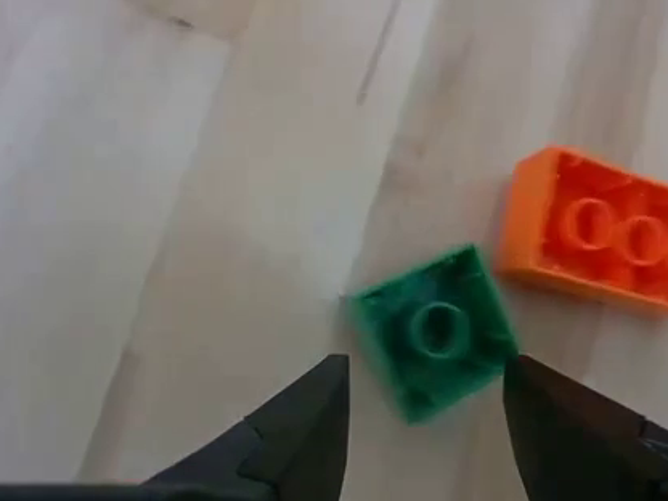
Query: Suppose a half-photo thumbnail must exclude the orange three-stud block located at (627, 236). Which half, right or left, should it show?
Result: Left
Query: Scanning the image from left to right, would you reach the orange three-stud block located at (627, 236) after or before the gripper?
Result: After
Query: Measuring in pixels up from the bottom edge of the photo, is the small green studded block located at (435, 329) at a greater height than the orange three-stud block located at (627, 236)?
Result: No
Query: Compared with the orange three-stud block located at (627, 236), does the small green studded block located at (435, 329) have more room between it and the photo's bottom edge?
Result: No
